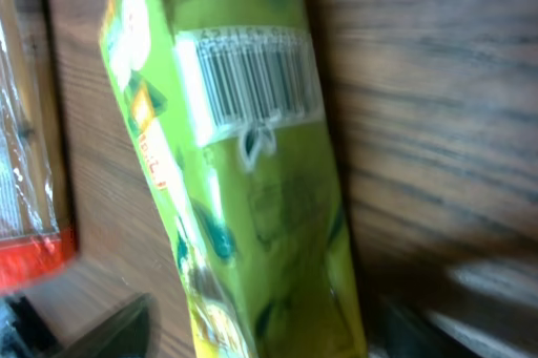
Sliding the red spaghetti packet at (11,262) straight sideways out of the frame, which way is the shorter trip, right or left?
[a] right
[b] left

[b] left

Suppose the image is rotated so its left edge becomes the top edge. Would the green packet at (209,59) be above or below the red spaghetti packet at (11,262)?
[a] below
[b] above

[a] below

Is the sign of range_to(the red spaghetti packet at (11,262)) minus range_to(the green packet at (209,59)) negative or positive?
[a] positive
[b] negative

[a] positive

